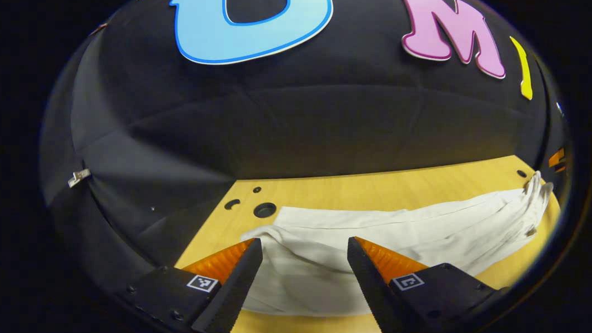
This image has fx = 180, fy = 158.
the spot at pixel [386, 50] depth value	20.7 cm
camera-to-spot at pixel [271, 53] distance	23.8 cm
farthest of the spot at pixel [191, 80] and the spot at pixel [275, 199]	the spot at pixel [275, 199]
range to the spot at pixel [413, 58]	20.3 cm
